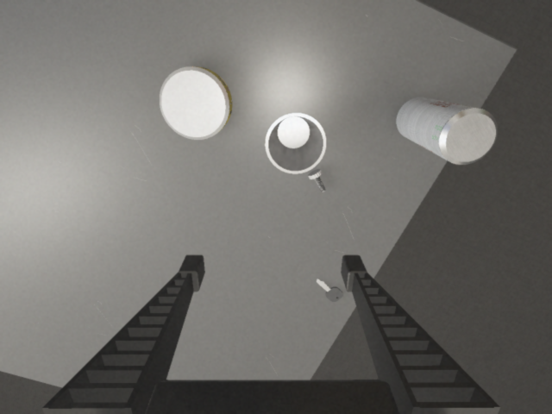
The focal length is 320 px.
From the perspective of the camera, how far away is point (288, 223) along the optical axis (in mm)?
486

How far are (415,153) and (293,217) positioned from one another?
192 mm

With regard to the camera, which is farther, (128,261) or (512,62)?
(512,62)

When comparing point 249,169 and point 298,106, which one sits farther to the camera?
point 249,169

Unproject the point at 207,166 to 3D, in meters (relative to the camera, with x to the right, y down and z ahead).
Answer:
(-0.097, -0.058, 0.453)

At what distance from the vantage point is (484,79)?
402mm

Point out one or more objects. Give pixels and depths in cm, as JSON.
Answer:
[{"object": "key", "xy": [331, 291], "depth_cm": 53.0}, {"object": "can", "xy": [448, 128], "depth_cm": 29.6}, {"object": "bolt", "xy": [316, 178], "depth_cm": 44.3}, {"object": "cup", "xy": [295, 143], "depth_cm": 43.4}]

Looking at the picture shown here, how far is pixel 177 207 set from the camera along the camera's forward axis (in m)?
0.479

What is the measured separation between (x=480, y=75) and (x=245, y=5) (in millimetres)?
300

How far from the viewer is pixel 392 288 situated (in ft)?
4.432

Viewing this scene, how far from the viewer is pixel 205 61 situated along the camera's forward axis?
40.0 centimetres

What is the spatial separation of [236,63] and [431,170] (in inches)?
11.77

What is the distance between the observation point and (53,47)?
39.7 centimetres

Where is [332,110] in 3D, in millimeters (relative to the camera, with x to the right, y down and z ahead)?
(74, -126, 420)

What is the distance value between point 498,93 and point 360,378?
1343mm

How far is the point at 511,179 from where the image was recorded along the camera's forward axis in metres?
1.155

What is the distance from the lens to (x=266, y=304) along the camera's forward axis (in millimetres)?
547

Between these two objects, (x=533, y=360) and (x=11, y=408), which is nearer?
(x=533, y=360)
